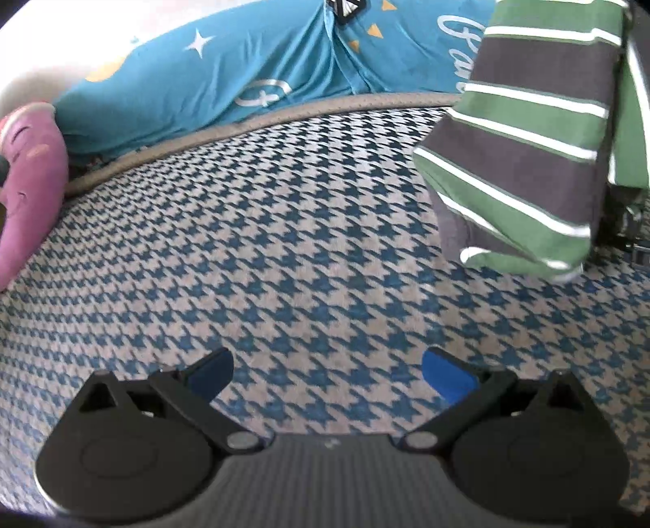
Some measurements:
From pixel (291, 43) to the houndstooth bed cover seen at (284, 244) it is 11.8 in.
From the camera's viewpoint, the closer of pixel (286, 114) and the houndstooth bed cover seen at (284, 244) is the houndstooth bed cover seen at (284, 244).
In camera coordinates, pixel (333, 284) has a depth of 9.8 in.
